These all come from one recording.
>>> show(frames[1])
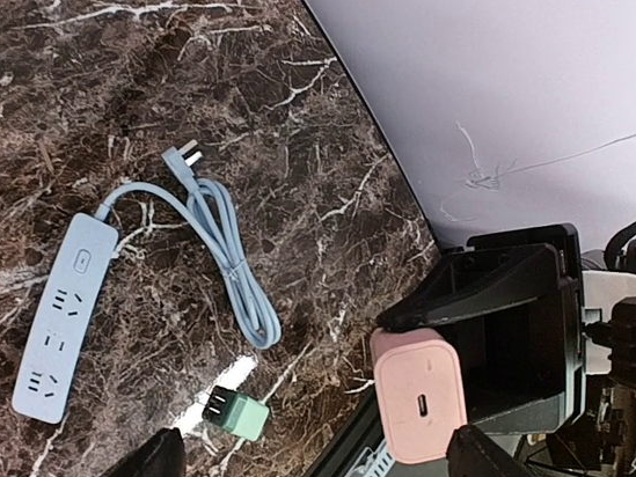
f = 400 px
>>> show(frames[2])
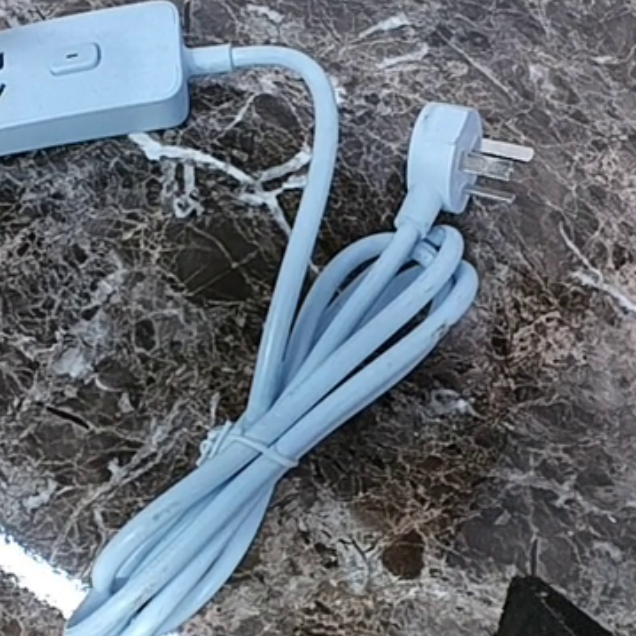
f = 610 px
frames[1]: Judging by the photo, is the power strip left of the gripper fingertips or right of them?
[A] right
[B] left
[B] left
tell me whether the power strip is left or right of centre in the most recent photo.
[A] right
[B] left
[B] left
